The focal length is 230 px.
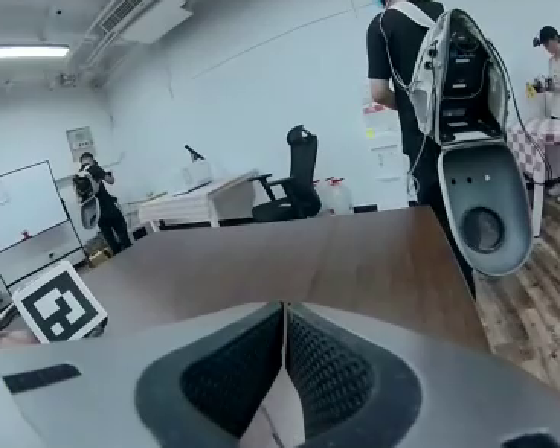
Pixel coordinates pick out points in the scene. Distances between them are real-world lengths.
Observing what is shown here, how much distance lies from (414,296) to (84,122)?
4.800 m

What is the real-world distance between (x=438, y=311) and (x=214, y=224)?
2009mm

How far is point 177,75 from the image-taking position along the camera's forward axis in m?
2.579

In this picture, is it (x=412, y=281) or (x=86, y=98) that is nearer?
(x=412, y=281)

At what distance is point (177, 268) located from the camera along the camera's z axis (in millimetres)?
672

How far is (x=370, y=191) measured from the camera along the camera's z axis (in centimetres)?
227.3

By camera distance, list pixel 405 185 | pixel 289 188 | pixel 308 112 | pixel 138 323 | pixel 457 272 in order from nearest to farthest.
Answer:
pixel 457 272 < pixel 138 323 < pixel 289 188 < pixel 405 185 < pixel 308 112

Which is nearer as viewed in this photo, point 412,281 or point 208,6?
point 412,281

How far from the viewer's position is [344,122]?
2088mm

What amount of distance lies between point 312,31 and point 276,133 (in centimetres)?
114.4

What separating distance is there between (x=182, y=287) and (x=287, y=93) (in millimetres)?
2248

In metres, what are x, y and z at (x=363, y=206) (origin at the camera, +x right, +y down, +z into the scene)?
(0.883, -0.174, 2.343)

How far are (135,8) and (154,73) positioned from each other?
1172 mm

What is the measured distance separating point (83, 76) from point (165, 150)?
2.147 meters

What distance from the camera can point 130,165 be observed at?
3598mm

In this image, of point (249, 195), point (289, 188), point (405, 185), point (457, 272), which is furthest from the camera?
point (249, 195)

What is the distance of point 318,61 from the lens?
1932 mm

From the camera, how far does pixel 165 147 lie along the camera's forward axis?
3.111 meters

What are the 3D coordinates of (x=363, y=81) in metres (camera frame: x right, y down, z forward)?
(0.797, -1.333, 1.851)

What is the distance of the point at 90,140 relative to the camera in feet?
10.401

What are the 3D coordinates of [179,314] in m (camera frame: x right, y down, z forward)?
(-0.212, 0.196, 0.463)

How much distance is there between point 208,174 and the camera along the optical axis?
246.9 centimetres
